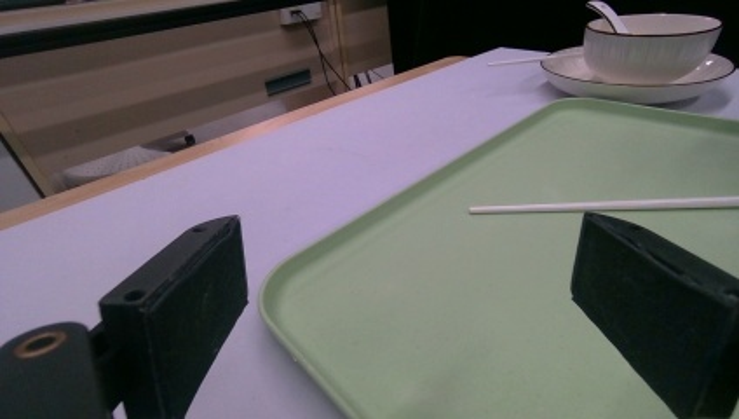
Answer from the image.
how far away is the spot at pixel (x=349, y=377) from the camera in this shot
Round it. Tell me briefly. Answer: Close to 0.17 m.
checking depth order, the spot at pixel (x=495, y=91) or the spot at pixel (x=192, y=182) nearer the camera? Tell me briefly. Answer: The spot at pixel (x=192, y=182), I think.
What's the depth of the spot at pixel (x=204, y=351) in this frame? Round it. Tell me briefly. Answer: Maybe 0.08 m.
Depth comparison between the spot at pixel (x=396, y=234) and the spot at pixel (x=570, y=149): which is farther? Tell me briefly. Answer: That's the spot at pixel (x=570, y=149).
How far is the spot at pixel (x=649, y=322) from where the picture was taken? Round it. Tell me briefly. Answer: Its depth is about 0.07 m.
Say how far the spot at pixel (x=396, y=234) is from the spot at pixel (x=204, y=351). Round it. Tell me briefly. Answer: That's roughly 0.18 m.
